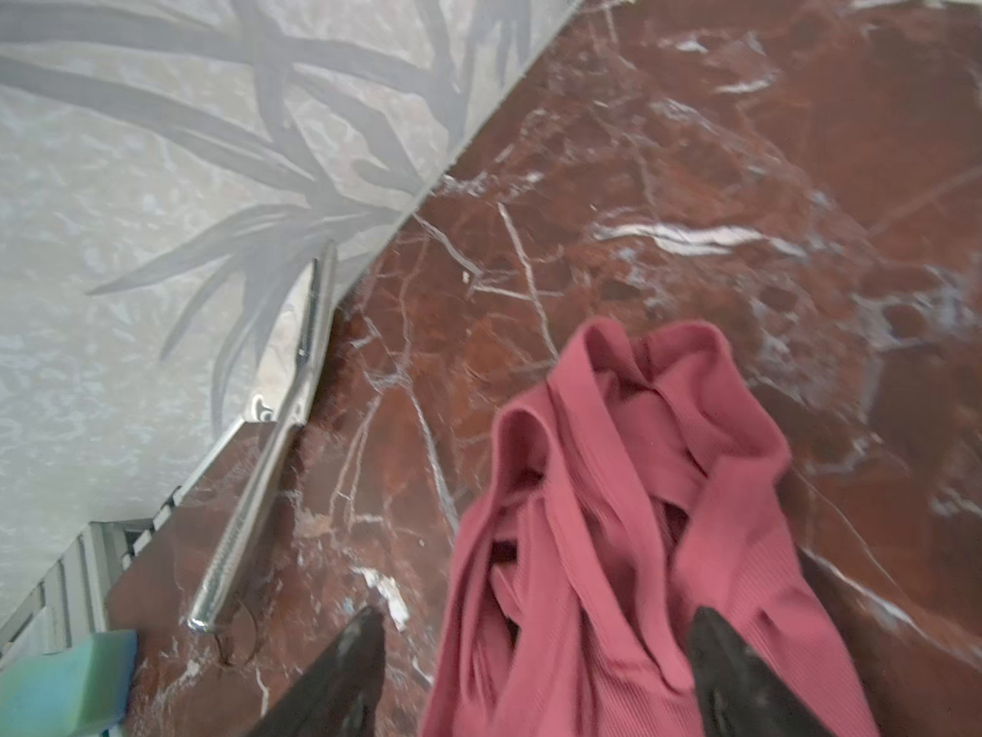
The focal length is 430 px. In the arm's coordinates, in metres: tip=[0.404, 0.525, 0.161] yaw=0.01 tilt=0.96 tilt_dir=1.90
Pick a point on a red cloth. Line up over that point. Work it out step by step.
Red cloth: pixel (642, 428)
Where the gripper would land: (624, 606)
Gap right in the image ≈ 0.014 m
Gap up in the image ≈ 0.074 m
Image right, in the arm's axes = (cos(yaw), sin(yaw)) = (cos(0.01), sin(0.01)) = (1.000, 0.010)
Image up, in the arm's axes = (-sin(yaw), cos(yaw)) = (-0.010, 1.000)
Move = gap right × image right + gap up × image up = 0.014 × (1.000, 0.010) + 0.074 × (-0.010, 1.000) = (0.013, 0.074) m
Goal = tip + move = (0.404, 0.525) + (0.013, 0.074) = (0.417, 0.599) m
Distance to move = √(0.013² + 0.074²) = 0.075 m
Lined up before the move (within 0.02 m)? 0.075 ≥ 0.02, so no
